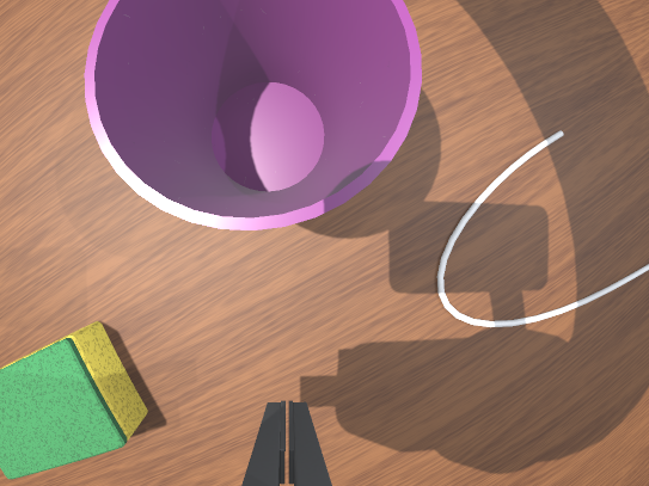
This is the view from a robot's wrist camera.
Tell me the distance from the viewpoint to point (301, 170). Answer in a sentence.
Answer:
From the viewpoint of this photo, point (301, 170) is 20.1 cm away.
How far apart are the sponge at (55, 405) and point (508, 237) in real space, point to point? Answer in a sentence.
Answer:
Measured point to point, the sponge at (55, 405) and point (508, 237) are 24.6 cm apart.
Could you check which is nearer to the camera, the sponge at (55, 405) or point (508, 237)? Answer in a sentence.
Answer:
Of the two, the sponge at (55, 405) and point (508, 237), the one nearest the camera is the sponge at (55, 405).
